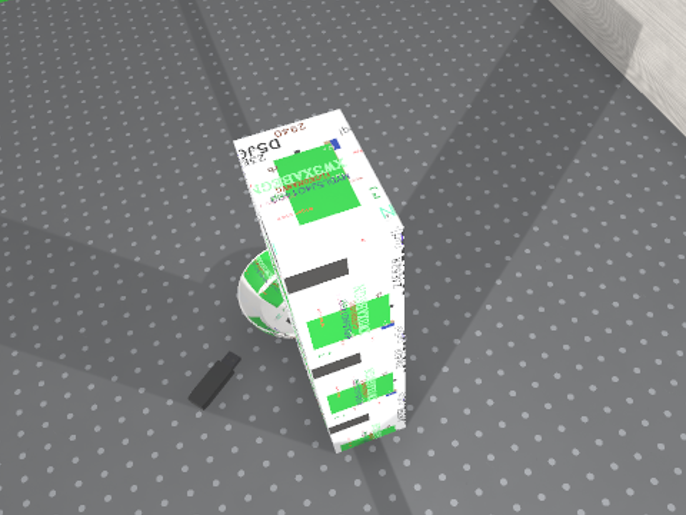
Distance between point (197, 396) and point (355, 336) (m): 0.209 metres
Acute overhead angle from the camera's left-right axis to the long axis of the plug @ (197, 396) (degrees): 57 deg
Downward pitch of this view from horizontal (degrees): 52 deg
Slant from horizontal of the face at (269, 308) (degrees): 1 deg
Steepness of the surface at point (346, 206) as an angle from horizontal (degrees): 0 deg
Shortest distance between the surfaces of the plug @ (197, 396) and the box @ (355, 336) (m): 0.052 metres
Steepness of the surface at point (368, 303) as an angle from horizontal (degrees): 90 deg
